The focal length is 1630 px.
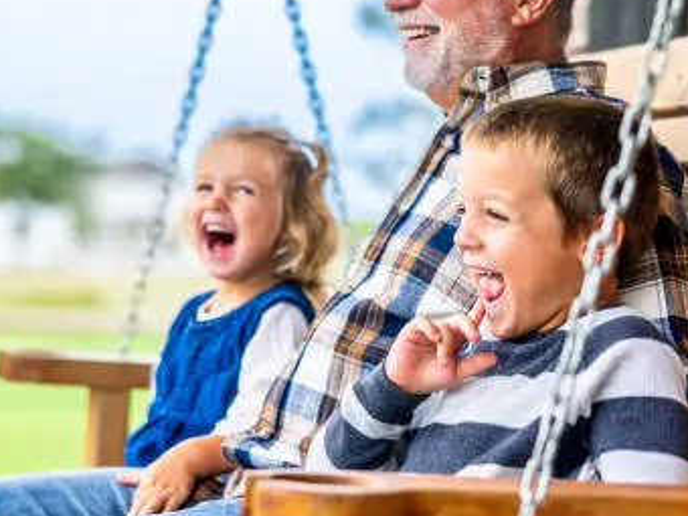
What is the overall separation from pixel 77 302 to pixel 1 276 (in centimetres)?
86

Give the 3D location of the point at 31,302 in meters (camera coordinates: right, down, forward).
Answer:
(-3.39, 0.48, 17.65)

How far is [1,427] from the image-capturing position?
14087 mm

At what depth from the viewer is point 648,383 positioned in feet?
5.48

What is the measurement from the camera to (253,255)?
2626mm

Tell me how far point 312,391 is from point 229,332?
0.44 metres

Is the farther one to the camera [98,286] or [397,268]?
[98,286]

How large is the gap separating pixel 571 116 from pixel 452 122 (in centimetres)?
46

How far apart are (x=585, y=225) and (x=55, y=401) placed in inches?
613

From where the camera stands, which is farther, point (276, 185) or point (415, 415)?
point (276, 185)

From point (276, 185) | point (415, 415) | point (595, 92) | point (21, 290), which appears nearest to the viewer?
point (415, 415)

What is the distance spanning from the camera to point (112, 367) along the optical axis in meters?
2.87

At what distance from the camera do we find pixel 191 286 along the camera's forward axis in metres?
16.3

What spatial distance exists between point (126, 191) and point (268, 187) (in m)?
13.6

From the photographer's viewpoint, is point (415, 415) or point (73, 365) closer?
point (415, 415)

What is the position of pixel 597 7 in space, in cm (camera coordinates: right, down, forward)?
(62, -62, 403)

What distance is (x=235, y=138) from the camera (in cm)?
269

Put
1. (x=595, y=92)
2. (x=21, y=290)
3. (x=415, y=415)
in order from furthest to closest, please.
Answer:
(x=21, y=290), (x=595, y=92), (x=415, y=415)

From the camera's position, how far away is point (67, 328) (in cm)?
1661

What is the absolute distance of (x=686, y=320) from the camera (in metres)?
1.87

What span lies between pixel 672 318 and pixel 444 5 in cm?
71

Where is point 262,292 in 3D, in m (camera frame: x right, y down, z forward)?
(-0.13, 0.06, 2.64)

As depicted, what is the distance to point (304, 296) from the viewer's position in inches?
104
